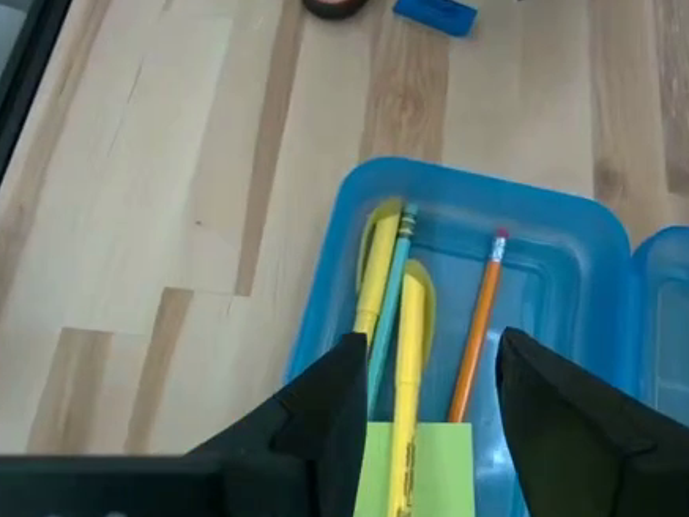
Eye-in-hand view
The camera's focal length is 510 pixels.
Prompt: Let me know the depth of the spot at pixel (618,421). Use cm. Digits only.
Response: 6.3

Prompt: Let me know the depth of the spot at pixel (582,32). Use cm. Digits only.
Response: 31.8

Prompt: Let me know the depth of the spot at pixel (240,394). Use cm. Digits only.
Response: 24.6

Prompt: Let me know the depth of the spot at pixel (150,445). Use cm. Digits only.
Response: 23.9

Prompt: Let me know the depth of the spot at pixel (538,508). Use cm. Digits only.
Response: 8.0

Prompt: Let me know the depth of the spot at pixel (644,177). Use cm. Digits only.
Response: 28.2

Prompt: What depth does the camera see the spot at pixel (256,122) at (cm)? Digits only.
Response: 29.7

